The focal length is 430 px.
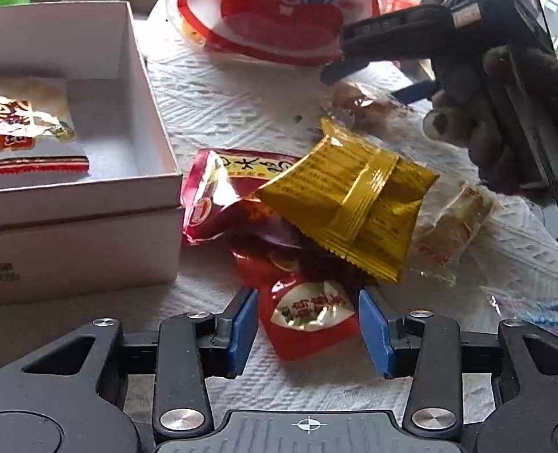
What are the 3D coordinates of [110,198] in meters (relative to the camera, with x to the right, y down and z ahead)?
(-0.062, -0.010, 0.149)

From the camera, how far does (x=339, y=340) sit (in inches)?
7.30

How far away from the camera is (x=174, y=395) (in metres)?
0.07

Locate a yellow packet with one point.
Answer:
(355, 201)

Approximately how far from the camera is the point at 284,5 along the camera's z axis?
0.34 metres

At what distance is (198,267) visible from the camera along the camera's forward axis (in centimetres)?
21.1

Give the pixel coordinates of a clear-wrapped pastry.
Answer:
[449,233]

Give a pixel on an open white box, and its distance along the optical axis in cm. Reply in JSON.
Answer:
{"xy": [15, 238], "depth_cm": 13.9}

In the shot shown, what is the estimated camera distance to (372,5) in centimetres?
37.3

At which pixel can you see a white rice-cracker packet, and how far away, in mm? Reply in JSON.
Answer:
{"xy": [15, 133], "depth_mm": 207}

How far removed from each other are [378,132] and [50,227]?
280mm

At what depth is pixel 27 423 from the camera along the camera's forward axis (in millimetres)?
57

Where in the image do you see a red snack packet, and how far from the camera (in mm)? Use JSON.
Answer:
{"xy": [310, 311], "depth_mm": 186}

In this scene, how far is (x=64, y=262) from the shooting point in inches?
6.26

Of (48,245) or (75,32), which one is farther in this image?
(75,32)

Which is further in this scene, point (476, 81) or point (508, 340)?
point (476, 81)

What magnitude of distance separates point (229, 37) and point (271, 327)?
27.7 cm

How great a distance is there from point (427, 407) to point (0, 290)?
0.556ft

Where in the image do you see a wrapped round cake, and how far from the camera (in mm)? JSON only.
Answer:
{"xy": [361, 104], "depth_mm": 356}

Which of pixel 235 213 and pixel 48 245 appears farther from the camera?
pixel 235 213

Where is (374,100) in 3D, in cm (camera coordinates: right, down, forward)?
(8.4, -11.1, 36.2)

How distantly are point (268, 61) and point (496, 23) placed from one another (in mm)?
230

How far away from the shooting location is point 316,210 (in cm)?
18.9
